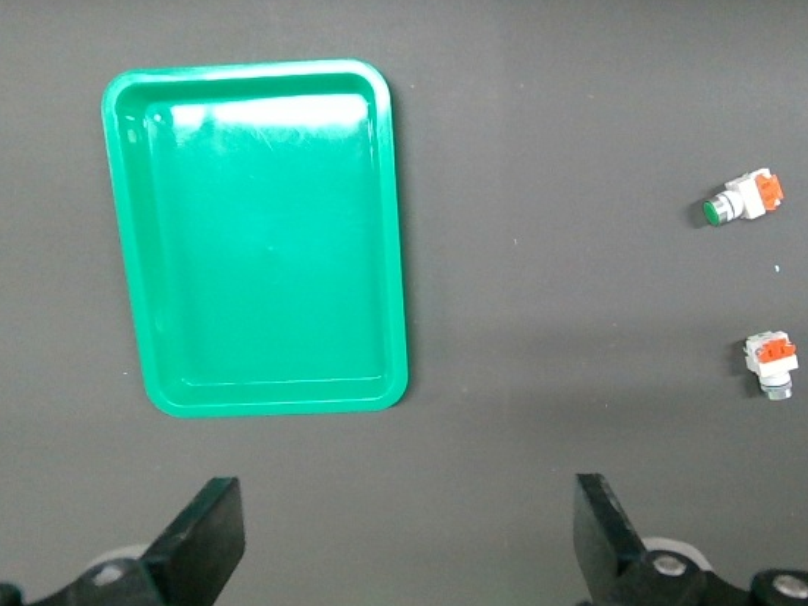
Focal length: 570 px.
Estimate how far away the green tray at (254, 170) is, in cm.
54.1
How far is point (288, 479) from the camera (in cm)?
61.3
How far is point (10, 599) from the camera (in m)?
0.098
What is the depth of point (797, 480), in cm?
60.7
